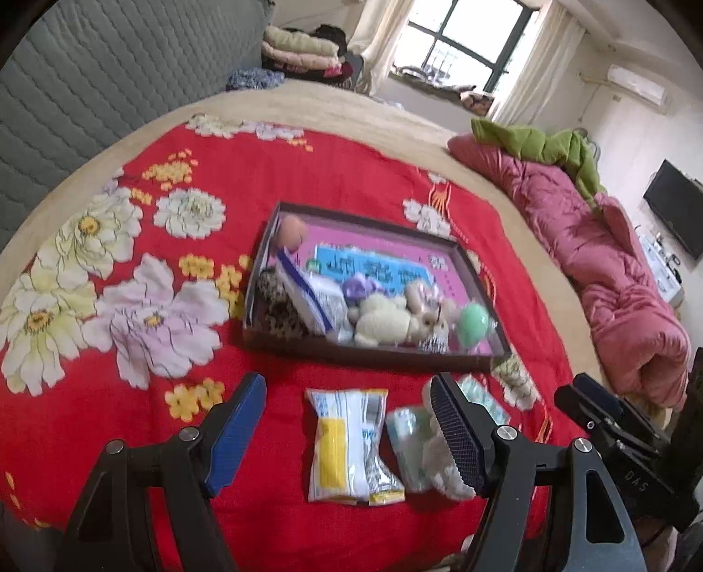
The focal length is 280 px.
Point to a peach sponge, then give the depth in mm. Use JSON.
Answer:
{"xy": [292, 231], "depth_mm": 332}

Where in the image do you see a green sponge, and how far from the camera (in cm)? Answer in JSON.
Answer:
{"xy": [472, 325], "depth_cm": 30.4}

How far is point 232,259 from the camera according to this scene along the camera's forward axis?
0.304 metres

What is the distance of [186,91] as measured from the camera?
0.654 meters

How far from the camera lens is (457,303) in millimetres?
379

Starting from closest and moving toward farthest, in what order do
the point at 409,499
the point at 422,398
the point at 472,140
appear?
the point at 409,499 < the point at 422,398 < the point at 472,140

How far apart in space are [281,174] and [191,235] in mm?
225

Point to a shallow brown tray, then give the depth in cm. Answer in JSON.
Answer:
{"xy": [374, 357], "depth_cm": 25.7}

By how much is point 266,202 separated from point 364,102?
1244mm

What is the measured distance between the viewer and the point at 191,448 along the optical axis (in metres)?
0.061

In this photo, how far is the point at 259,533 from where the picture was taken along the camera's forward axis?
136 millimetres

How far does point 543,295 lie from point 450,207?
29.5 cm

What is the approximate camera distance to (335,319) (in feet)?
0.687

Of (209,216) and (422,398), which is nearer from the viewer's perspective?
(422,398)

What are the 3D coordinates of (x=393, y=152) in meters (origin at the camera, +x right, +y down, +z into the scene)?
(0.125, -0.399, 0.771)

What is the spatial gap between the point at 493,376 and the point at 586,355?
36.5 cm

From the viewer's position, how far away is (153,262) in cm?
25.8

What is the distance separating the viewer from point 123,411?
15.2 cm

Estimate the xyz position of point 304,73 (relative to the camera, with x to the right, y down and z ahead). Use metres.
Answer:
(-0.288, -1.337, 1.383)

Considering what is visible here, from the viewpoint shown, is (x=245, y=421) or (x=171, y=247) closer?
(x=245, y=421)

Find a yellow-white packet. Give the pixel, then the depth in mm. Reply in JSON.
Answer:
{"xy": [349, 446], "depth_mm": 193}
